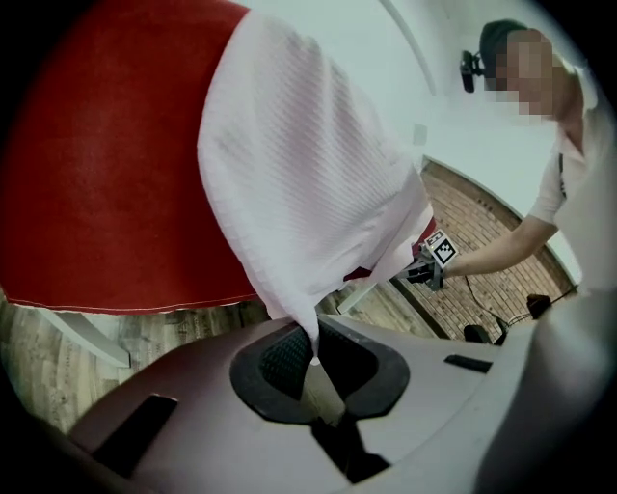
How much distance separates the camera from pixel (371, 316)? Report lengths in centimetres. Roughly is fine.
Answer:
101 centimetres, roughly.
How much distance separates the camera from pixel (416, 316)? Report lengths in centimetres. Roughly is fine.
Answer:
126 centimetres, roughly.
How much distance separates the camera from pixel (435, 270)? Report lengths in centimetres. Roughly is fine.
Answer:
33 centimetres, roughly.
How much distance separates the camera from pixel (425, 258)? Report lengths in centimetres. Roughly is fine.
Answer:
36 centimetres, roughly.
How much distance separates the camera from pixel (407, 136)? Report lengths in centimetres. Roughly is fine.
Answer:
113 centimetres, roughly.
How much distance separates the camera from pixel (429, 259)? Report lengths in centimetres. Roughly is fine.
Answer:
35 centimetres, roughly.
